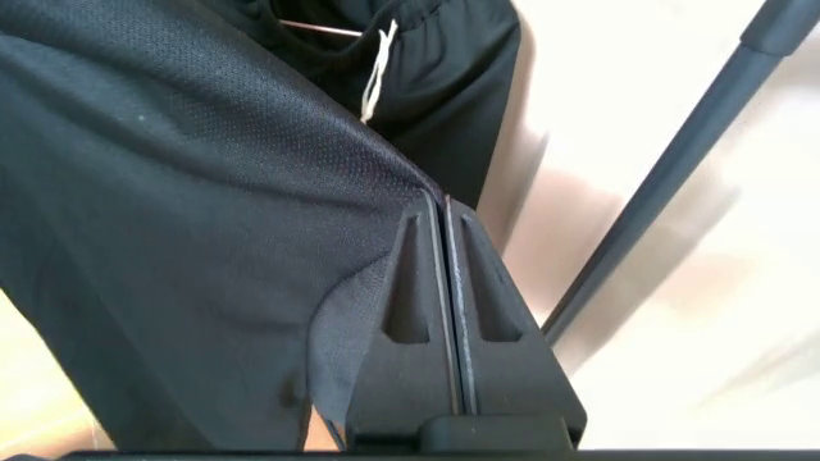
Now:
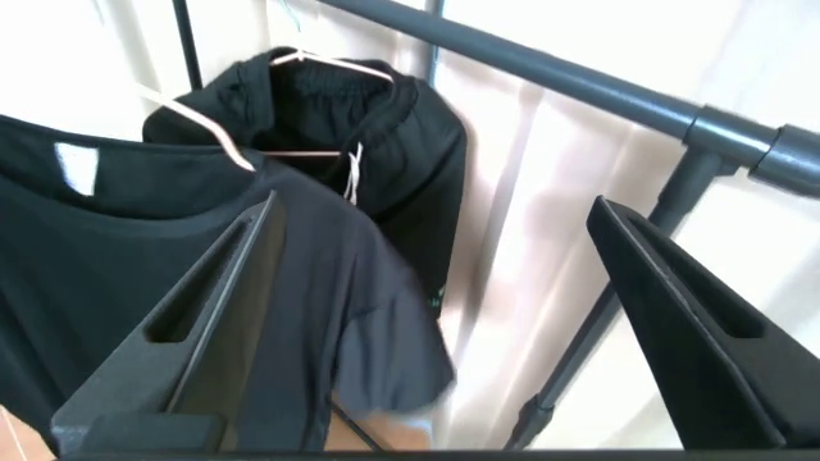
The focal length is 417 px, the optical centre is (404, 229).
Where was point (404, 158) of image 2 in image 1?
[442, 44]
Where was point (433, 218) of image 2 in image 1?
[468, 129]
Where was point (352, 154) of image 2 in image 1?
[383, 32]
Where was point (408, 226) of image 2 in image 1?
[438, 134]
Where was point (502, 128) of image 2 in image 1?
[569, 34]
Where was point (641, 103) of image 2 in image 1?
out of view
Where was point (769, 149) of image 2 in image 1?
out of view
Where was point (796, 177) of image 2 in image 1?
out of view
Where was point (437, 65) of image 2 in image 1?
out of view
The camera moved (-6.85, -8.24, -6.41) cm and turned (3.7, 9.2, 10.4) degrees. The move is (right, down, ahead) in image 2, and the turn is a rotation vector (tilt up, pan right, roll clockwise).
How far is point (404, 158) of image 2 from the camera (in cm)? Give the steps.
Match in image 1: (442, 44)
Lens distortion: small
Corrected for the turn = (442, 44) rotated by (-3.7, -9.2, -10.4) degrees = (344, 77)
Parallax in y = 77 - 158 = -81 px
Pixels from centre = 77 - 229 = -152 px
Depth = (focal length * move down - pixels from centre * move ahead) / parallax = (417 * (-8.24) - (-152) * (-6.41)) / (-81) = (-3436.08 - 974.32) / (-81) = -4410.4 / (-81) = 54.4 cm
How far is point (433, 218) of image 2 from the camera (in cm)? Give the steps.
Match in image 1: (468, 129)
Lens distortion: small
Corrected for the turn = (468, 129) rotated by (-3.7, -9.2, -10.4) degrees = (384, 154)
Parallax in y = 154 - 218 = -64 px
Pixels from centre = 154 - 229 = -75 px
Depth = (focal length * move down - pixels from centre * move ahead) / parallax = (417 * (-8.24) - (-75) * (-6.41)) / (-64) = (-3436.08 - 480.75) / (-64) = -3916.83 / (-64) = 61.2 cm
